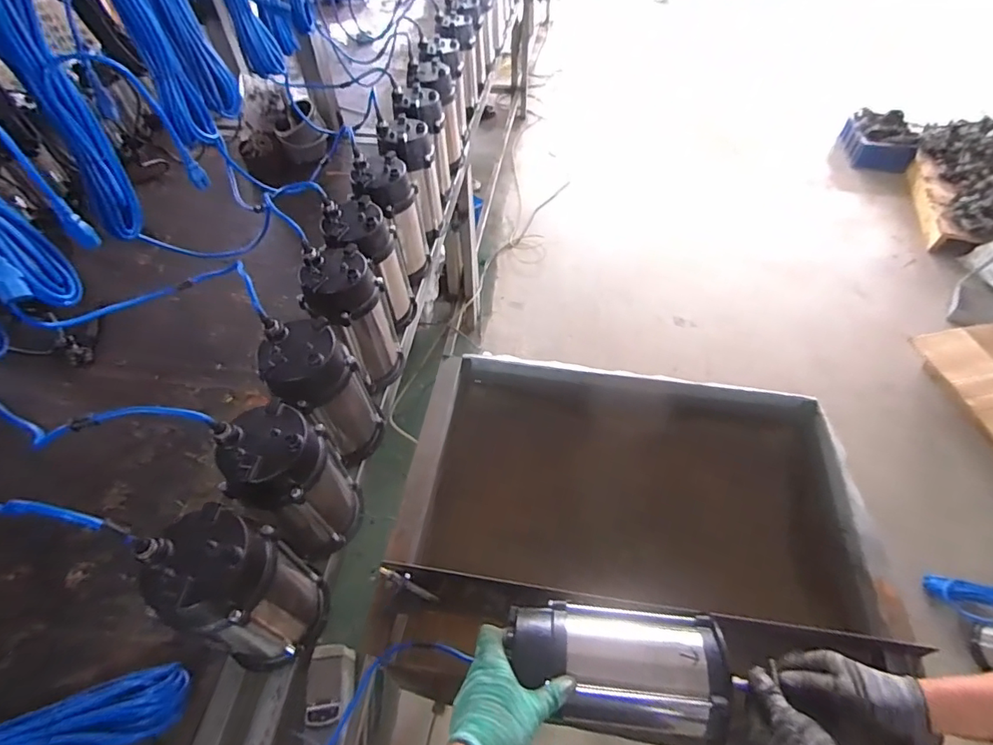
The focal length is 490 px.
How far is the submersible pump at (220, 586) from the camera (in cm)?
60.2
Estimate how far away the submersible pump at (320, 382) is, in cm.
78.7
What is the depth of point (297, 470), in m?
0.64
